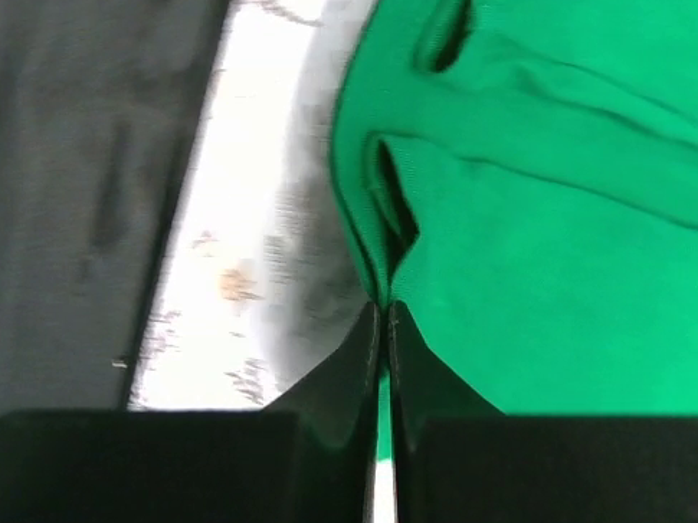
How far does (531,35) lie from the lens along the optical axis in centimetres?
17.2

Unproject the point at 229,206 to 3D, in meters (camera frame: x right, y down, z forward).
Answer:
(-0.038, -0.018, 0.183)

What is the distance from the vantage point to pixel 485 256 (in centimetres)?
19.5

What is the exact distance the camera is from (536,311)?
8.07 inches

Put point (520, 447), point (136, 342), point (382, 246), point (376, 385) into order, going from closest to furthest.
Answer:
1. point (520, 447)
2. point (376, 385)
3. point (382, 246)
4. point (136, 342)

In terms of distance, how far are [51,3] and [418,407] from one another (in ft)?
0.508

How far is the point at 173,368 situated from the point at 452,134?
0.121 m

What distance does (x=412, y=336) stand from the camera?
11.6cm

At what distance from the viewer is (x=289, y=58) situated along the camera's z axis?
173 millimetres

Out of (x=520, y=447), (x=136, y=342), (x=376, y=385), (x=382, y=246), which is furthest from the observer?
(x=136, y=342)

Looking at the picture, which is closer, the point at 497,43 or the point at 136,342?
the point at 497,43

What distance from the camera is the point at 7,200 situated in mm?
174

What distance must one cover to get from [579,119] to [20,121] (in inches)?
6.84

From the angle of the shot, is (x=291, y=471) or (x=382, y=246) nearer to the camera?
(x=291, y=471)

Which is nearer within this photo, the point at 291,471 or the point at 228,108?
the point at 291,471

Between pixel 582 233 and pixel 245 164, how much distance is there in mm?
119

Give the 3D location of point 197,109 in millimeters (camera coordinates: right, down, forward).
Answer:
(-46, -46, 174)

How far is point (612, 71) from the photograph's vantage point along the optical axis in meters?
0.180

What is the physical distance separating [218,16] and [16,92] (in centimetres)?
6.1

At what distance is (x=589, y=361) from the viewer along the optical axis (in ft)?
0.699

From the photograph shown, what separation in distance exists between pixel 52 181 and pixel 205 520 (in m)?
0.169

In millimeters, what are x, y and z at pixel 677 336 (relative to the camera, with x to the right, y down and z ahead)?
(130, 30, 215)

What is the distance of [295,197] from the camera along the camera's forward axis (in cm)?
18.5
